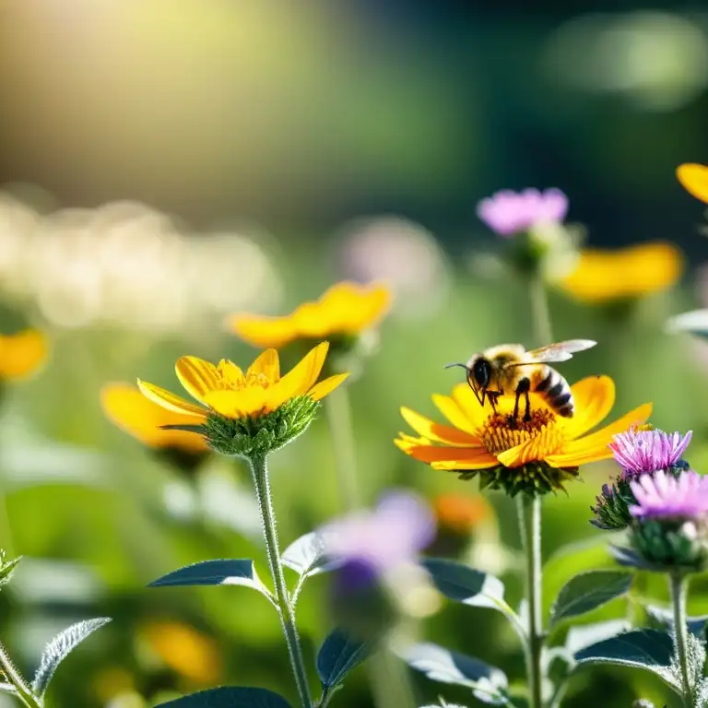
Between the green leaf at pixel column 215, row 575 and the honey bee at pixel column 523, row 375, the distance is 6 centimetres.
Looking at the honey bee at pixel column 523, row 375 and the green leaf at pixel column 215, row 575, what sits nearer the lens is the green leaf.
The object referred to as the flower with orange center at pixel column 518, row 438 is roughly 3 centimetres long.
